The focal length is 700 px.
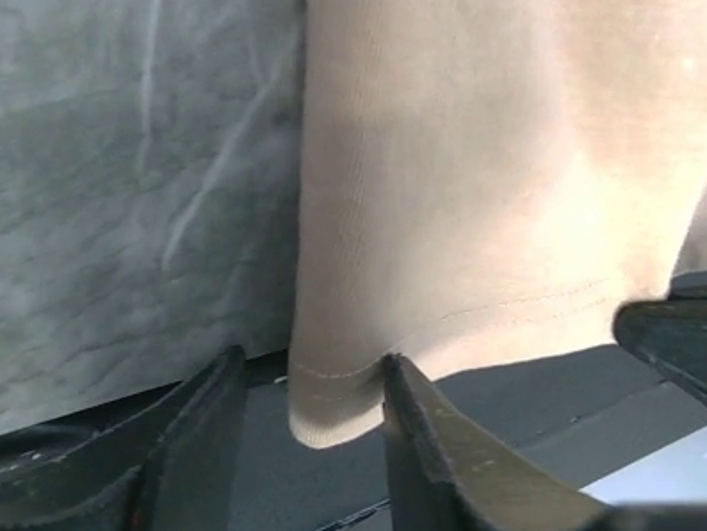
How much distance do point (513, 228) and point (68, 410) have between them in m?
0.101

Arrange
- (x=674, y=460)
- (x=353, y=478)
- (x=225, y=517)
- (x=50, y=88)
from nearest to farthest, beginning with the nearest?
1. (x=50, y=88)
2. (x=225, y=517)
3. (x=353, y=478)
4. (x=674, y=460)

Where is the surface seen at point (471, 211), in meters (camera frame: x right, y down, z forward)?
(0.024, -0.011, 0.146)

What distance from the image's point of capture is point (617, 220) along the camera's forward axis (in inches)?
6.57

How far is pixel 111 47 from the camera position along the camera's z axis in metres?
0.101

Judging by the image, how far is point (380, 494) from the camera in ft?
0.658

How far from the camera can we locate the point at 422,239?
0.464 feet

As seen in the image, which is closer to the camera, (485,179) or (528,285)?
(485,179)

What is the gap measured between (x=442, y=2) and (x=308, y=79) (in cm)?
2.5

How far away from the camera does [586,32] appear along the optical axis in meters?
0.139

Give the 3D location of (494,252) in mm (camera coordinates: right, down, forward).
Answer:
(31, -3, 156)

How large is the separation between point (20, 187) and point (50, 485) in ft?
0.166

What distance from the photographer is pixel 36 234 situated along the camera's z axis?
0.111 meters

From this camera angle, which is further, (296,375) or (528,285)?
(528,285)

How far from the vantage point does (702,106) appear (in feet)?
0.512

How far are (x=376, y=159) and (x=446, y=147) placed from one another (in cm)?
1.6

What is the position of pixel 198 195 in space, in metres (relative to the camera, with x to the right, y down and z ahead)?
(-0.027, -0.012, 0.122)

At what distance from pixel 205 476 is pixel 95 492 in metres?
0.035

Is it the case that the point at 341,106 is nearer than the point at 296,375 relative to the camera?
Yes

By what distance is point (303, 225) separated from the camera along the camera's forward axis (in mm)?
132

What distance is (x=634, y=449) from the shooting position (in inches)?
11.06

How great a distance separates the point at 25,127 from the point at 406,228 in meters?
0.070

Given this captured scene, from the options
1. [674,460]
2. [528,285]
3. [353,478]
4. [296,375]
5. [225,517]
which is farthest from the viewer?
[674,460]
